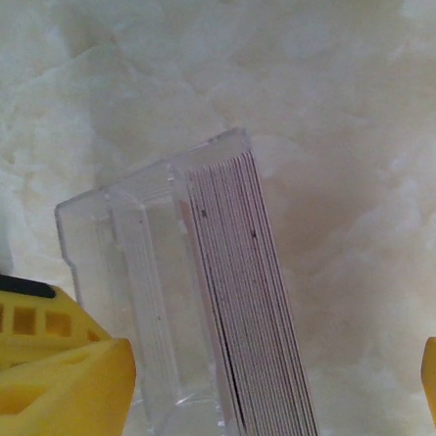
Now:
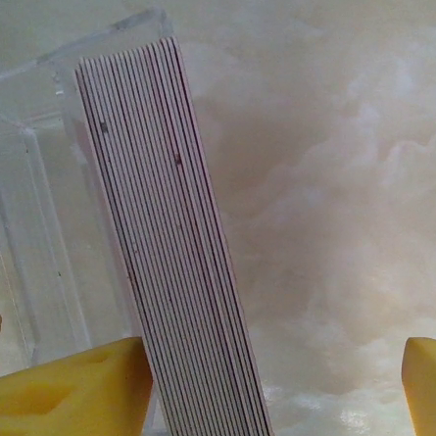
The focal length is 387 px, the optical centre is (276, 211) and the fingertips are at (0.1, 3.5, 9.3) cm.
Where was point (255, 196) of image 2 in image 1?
[315, 257]
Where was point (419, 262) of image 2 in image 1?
out of view
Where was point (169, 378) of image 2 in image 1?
[244, 396]
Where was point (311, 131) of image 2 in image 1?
[361, 202]
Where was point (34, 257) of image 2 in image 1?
[140, 303]
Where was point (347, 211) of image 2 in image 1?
[395, 269]
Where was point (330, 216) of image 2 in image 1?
[380, 273]
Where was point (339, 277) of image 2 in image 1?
[390, 328]
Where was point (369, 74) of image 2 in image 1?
[409, 153]
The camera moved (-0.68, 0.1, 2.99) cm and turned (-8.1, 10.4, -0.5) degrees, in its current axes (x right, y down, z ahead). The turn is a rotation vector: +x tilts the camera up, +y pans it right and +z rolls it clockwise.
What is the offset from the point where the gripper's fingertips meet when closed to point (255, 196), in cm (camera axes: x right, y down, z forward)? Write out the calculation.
Same point in image 1: (315, 257)
Lens distortion: small
With the camera's turn undone = (315, 257) rotated by (8.1, -10.4, 0.5) degrees = (244, 202)
Parallax in x = 244 - 255 = -11 px
Pixels from centre = 244 - 276 = -32 px
Depth = (focal length × move right - pixels from centre × move ahead) / parallax = (387 × (-0.68) - (-32) × 2.99) / (-11) = (-263.16 - (-95.68)) / (-11) = -167.48 / (-11) = 15.2 cm
Right of the camera = (x - centre x) × depth / focal length = (255 - 276) × 15.2 / 387 = -0.8 cm
Down from the camera = (y - centre y) × depth / focal length = (196 - 211) × 15.2 / 387 = -0.6 cm
From the fingertips = (right, down, depth) - fingertips = (-0.8, -0.6, 15.2) - (0.1, 3.5, 9.3) = (-0.9, -4.1, 5.9) cm
Would closing now pinch that exact spot? no
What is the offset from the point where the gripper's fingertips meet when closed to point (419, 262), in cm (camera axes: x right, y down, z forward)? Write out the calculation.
Same point in image 1: out of view, so can't triangulate
Estimated depth ≈ 14.6 cm
Right of the camera = (x - centre x) × depth / focal length = (419 - 276) × 14.6 / 387 = 5.4 cm
Down from the camera = (y - centre y) × depth / focal length = (262 - 211) × 14.6 / 387 = 1.9 cm
From the fingertips = (right, down, depth) - fingertips = (5.4, 1.9, 14.6) - (0.1, 3.5, 9.3) = (5.3, -1.6, 5.3) cm
Would closing now pinch that exact spot? no
